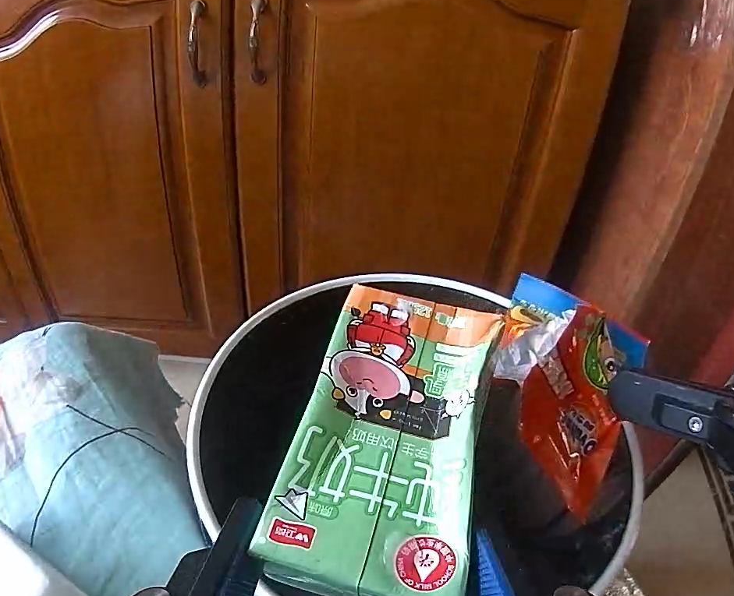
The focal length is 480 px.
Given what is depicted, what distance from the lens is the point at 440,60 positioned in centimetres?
52.3

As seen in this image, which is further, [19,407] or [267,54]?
[267,54]

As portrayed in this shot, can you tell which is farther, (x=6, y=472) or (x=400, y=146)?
(x=400, y=146)

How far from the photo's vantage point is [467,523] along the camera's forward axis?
0.323 ft

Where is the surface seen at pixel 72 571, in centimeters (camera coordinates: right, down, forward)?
(-12.5, 10.9, 15.5)

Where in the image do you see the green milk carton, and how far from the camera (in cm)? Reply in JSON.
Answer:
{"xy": [388, 443], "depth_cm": 11.4}

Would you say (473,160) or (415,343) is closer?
(415,343)

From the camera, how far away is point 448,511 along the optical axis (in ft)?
0.330

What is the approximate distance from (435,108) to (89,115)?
448 mm

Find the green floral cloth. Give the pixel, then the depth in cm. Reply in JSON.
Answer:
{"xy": [107, 474], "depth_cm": 19.3}

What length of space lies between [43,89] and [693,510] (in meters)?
1.347

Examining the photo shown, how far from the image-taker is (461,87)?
0.544 metres

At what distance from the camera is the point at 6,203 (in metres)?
0.623

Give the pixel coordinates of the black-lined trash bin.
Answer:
(216, 412)

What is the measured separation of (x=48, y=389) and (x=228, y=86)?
1.458 feet

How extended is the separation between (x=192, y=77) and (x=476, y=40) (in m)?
0.334

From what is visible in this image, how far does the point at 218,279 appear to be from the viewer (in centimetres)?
73.3

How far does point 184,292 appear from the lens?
752 mm

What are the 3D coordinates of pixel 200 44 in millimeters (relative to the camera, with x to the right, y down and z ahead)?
(-192, -307, 505)

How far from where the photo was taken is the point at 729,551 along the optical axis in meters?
0.711
